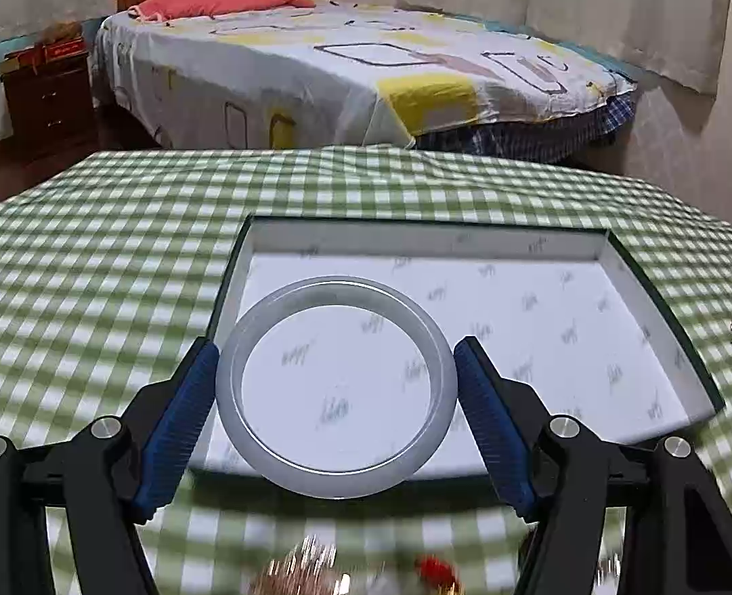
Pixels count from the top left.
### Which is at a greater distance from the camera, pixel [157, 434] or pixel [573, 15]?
Pixel [573, 15].

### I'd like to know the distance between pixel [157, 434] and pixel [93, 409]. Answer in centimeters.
About 18.5 centimetres.

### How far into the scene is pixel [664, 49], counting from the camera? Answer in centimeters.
About 106.5 centimetres.

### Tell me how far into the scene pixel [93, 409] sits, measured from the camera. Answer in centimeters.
About 20.7 centimetres.

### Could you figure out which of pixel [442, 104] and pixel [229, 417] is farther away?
Pixel [442, 104].

